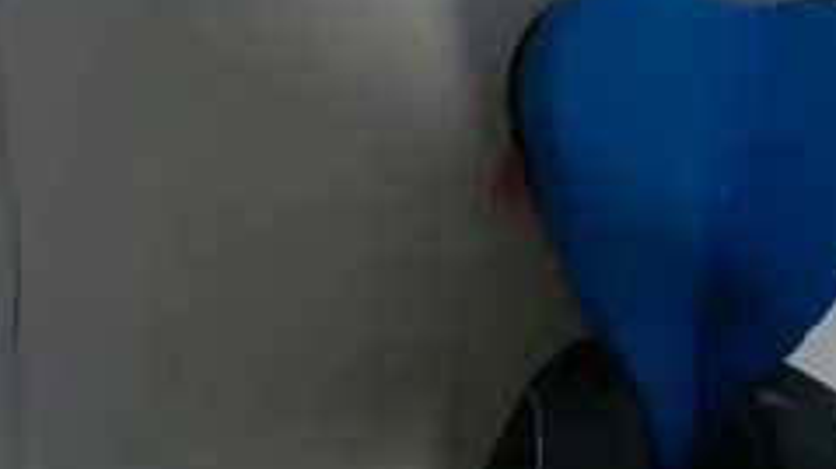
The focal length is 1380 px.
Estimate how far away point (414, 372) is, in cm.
13.1
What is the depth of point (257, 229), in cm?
11.7
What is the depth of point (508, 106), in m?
0.125
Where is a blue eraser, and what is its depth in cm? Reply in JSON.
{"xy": [722, 141], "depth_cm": 11.8}
